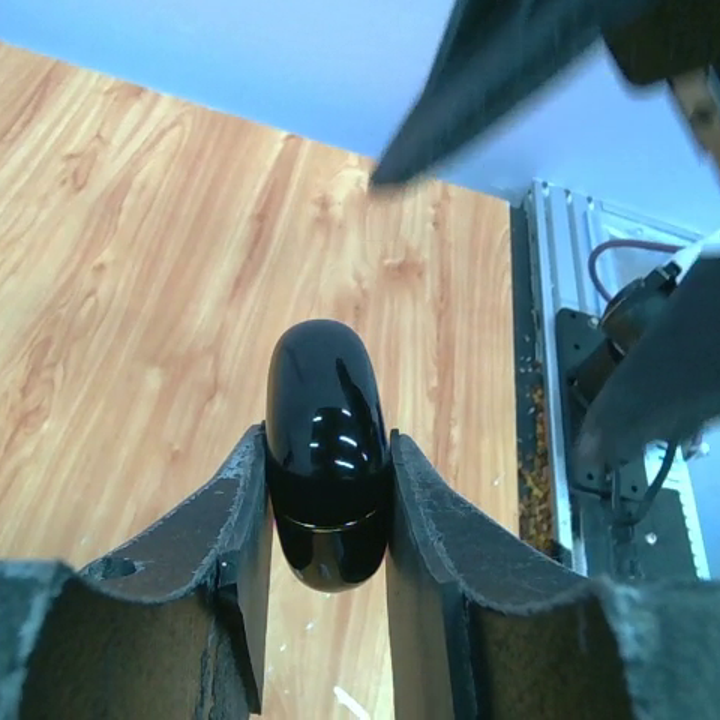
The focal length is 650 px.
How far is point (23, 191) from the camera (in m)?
0.560
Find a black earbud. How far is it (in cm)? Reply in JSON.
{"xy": [330, 471], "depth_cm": 11.4}
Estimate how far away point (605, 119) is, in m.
0.708
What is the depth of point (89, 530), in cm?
41.0
